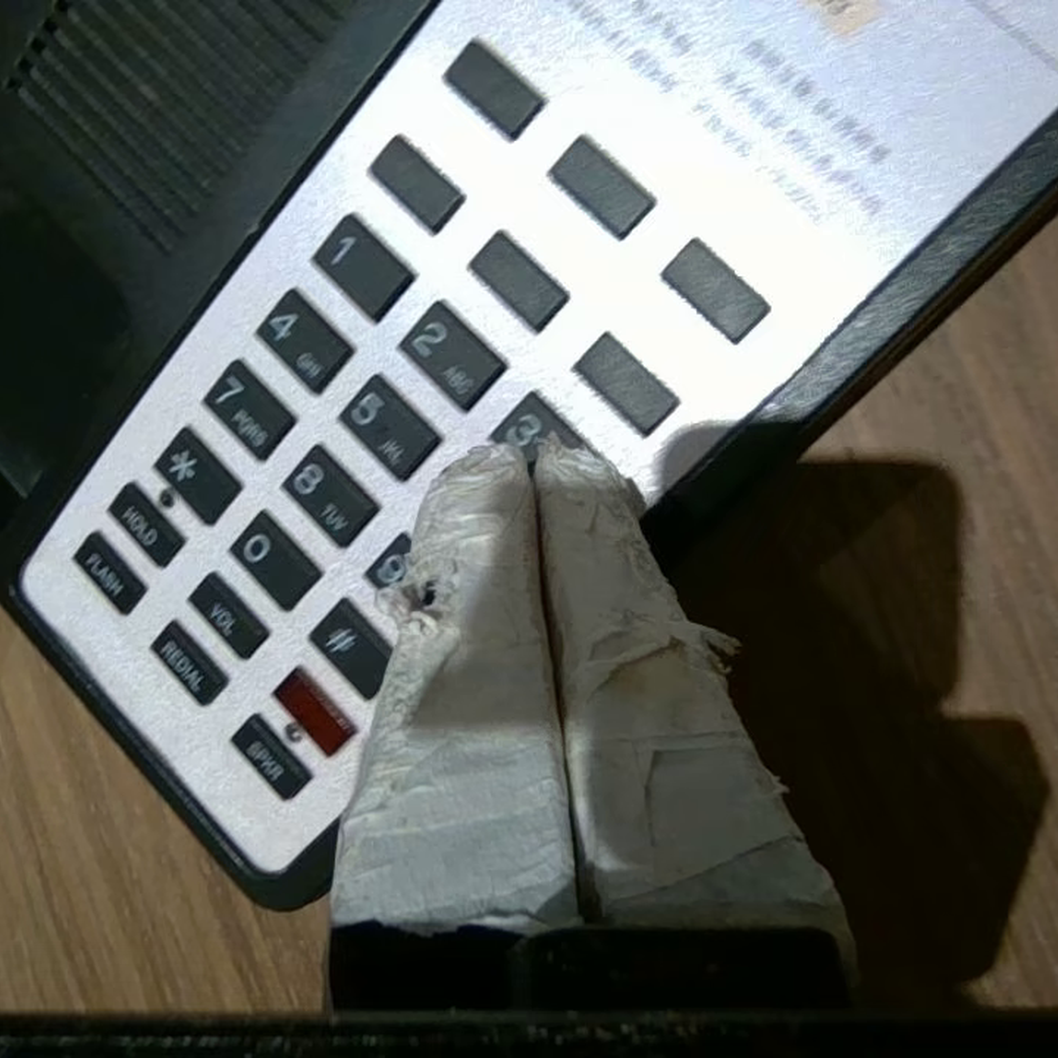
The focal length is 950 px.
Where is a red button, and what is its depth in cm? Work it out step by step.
Pixel: (322, 722)
Opposite edges: (285, 681), (344, 744)
Size in the image = √((344 - 285)² + (744 - 681)²) = 86 px
Actual size ≈ 1.5 cm
Distance from the camera = focal length · actual size / size in the image = 950 · 1.5 / 86 = 16.6 cm
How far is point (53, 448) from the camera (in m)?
0.191
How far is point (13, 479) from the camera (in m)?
0.195
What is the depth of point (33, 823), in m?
0.218
